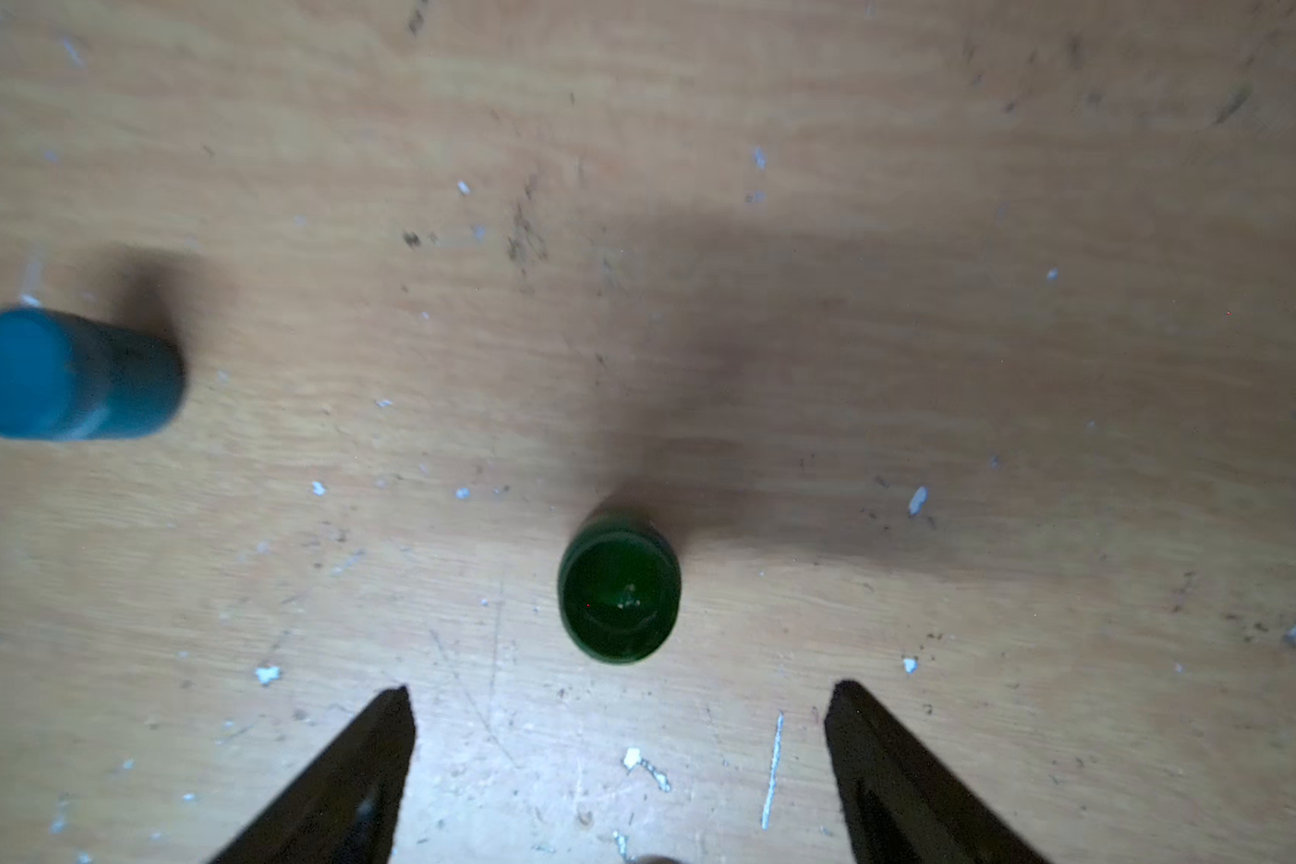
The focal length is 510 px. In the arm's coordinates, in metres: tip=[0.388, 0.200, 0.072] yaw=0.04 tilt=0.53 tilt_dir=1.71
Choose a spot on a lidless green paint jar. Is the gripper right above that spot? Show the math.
Lidless green paint jar: pixel (620, 561)
Where the gripper would land: (616, 655)
Error right in the image ~ 0.001 m
Error up in the image ~ 0.021 m
Image right, in the arm's axes = (cos(yaw), sin(yaw)) = (cos(0.04), sin(0.04)) = (0.999, 0.040)
Image up, in the arm's axes = (-sin(yaw), cos(yaw)) = (-0.040, 0.999)
Move = error right * image right + error up * image up = 0.001 * (0.999, 0.040) + 0.021 * (-0.040, 0.999) = (0.000, 0.021) m
Goal = tip + move = (0.388, 0.200) + (0.000, 0.021) = (0.388, 0.221) m
Length of the move = sqrt(0.000**2 + 0.021**2) = 0.021 m
Lined up (within 0.02 m)? 0.021 >= 0.02, so no
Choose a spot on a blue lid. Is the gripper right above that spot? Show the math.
Blue lid: pixel (18, 375)
Where the gripper would land: (616, 655)
Error right in the image ~ -0.155 m
Error up in the image ~ 0.063 m
Image right, in the arm's axes = (cos(yaw), sin(yaw)) = (cos(0.04), sin(0.04)) = (0.999, 0.040)
Image up, in the arm's axes = (-sin(yaw), cos(yaw)) = (-0.040, 0.999)
Move = error right * image right + error up * image up = -0.155 * (0.999, 0.040) + 0.063 * (-0.040, 0.999) = (-0.157, 0.057) m
Goal = tip + move = (0.388, 0.200) + (-0.157, 0.057) = (0.231, 0.257) m
Length of the move = sqrt((-0.157)**2 + 0.057**2) = 0.167 m
Lined up (within 0.02 m)? 0.167 >= 0.02, so no
